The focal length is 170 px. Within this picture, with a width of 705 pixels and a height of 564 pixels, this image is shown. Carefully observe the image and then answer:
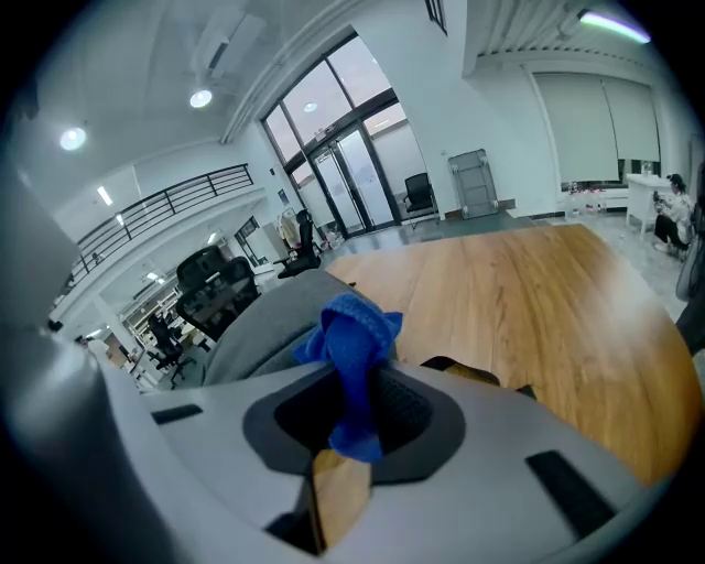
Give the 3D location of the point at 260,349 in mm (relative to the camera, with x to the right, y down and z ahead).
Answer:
(-121, 97, 194)

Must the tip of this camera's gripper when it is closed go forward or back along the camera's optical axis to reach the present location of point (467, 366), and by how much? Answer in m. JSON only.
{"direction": "forward", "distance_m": 0.075}

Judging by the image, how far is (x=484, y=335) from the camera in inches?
8.40

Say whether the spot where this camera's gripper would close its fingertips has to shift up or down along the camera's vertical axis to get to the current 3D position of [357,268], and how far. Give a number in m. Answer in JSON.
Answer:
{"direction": "up", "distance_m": 0.084}

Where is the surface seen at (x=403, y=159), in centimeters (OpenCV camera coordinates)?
(105.7, -242.0, 296.1)

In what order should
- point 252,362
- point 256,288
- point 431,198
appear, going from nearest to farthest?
1. point 252,362
2. point 256,288
3. point 431,198

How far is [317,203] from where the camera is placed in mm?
4594

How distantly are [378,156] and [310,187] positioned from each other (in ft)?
7.21

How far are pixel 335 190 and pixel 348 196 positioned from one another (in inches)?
16.62

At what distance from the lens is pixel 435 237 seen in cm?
253.8

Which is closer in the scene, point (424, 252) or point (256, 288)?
point (424, 252)

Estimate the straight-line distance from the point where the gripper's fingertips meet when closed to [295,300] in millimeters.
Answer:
180

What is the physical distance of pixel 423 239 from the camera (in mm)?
2651

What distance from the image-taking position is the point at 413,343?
267mm

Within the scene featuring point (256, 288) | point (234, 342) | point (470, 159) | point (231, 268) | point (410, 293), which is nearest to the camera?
point (234, 342)

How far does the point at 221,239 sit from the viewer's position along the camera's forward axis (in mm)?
5035

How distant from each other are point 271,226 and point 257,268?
179.6 centimetres

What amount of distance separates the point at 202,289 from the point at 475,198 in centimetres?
372.3

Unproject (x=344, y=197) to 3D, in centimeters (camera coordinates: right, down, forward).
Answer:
(-21.6, -204.4, 410.7)

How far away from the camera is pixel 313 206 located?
15.613 feet

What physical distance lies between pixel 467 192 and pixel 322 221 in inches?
152.32

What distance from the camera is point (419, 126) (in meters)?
2.24

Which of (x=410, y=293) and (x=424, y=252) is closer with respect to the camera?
(x=410, y=293)

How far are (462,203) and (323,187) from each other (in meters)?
3.37

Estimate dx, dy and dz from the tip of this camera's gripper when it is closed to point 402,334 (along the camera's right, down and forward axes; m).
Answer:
(0.100, 0.055, 0.187)

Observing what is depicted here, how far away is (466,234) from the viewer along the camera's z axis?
2.20 meters

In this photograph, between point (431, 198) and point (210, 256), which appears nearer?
point (210, 256)
